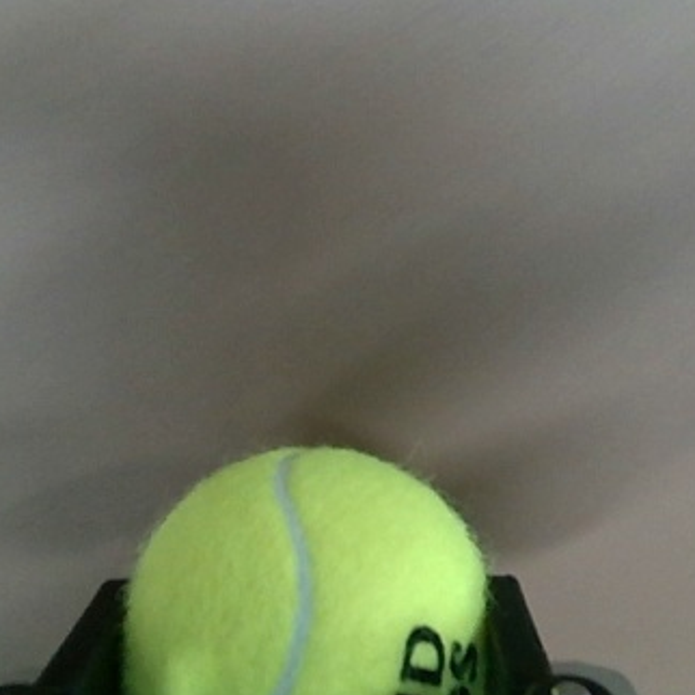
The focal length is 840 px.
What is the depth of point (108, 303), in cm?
17.4
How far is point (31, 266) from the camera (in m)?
0.170
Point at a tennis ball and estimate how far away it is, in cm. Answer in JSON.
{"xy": [305, 598], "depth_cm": 12.5}
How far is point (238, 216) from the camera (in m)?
0.169
